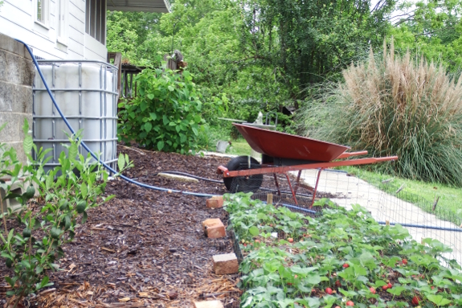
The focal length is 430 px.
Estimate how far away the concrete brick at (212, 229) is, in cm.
276.4
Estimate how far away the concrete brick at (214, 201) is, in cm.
359.4
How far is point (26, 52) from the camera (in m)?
3.570
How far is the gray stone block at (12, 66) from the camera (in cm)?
333.6
